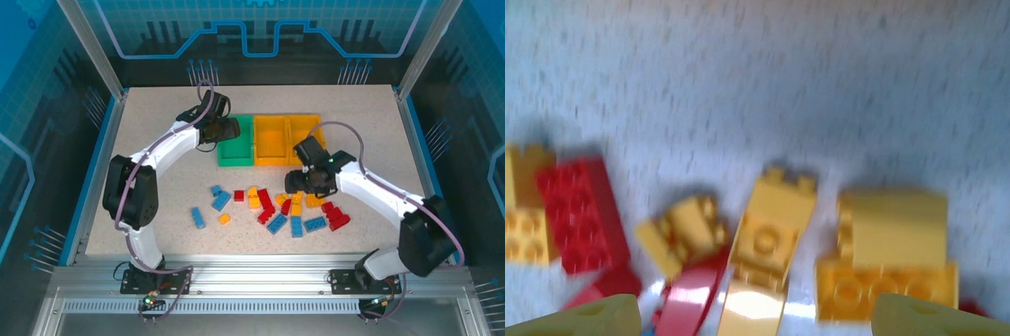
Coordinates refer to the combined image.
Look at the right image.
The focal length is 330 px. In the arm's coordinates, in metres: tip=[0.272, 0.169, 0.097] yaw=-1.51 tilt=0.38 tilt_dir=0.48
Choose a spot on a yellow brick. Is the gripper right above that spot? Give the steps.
Yellow brick: pixel (749, 315)
Spot straight below the gripper: (779, 237)
Offset right in the picture: about -0.016 m
Offset up in the picture: about -0.042 m
Picture right, in the arm's axes = (cos(yaw), sin(yaw)) = (cos(-1.51), sin(-1.51)) = (0.061, -0.998)
Picture up, in the arm's axes = (-sin(yaw), cos(yaw)) = (0.998, 0.061)
Move = offset right * picture right + offset up * picture up = -0.016 * (0.061, -0.998) + (-0.042) * (0.998, 0.061) = (-0.043, 0.013) m
New position = tip + move = (0.272, 0.169) + (-0.043, 0.013) = (0.229, 0.182) m
Length of the move = sqrt((-0.043)^2 + 0.013^2) = 0.045 m
Lined up (within 0.02 m)? 0.045 >= 0.02, so no
